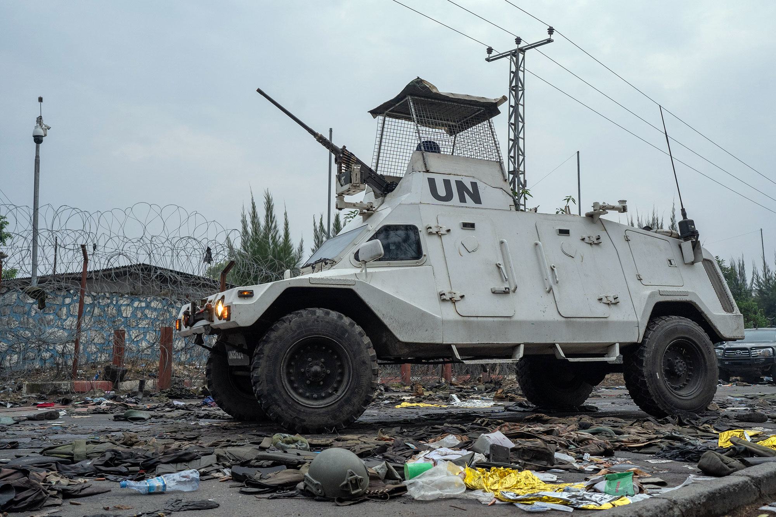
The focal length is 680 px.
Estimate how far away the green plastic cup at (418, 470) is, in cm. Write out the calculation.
Edges: (403, 469), (433, 465)
Real span: about 17.7 cm
Span in the image = sqrt((433 - 403)^2 + (469 - 465)^2) = 30 px
Depth = focal length * real span / span in the image = 680 * 17.7 / 30 = 401.2 cm
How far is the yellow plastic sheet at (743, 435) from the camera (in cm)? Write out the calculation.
Edges: (718, 445), (761, 432)
Real span: about 37.8 cm
Span in the image = sqrt((761 - 718)^2 + (445 - 432)^2) = 45 px
Depth = focal length * real span / span in the image = 680 * 37.8 / 45 = 571.2 cm
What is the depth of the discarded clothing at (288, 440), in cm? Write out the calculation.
Edges: (271, 441), (308, 442)
Real span: about 27.7 cm
Span in the image = sqrt((308 - 271)^2 + (442 - 441)^2) = 37 px
Depth = focal length * real span / span in the image = 680 * 27.7 / 37 = 509.1 cm
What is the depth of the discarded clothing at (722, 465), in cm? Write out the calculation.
Edges: (703, 453), (744, 468)
Real span: about 26.8 cm
Span in the image = sqrt((744 - 703)^2 + (468 - 453)^2) = 44 px
Depth = focal length * real span / span in the image = 680 * 26.8 / 44 = 414.2 cm
